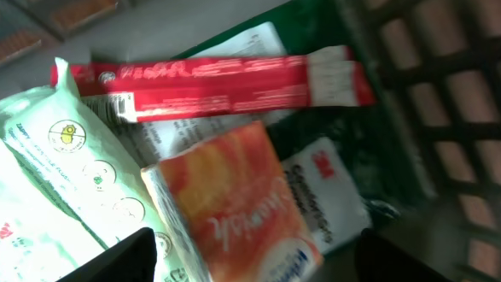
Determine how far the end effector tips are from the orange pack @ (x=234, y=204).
1.6 cm
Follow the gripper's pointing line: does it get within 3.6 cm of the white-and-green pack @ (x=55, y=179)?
Nope
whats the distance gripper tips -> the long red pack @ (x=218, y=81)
7.4 cm
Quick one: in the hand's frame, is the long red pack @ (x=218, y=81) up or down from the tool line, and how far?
Up 4.2 cm
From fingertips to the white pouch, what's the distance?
6.4 cm
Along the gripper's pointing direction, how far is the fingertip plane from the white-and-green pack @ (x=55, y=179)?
2.1 cm
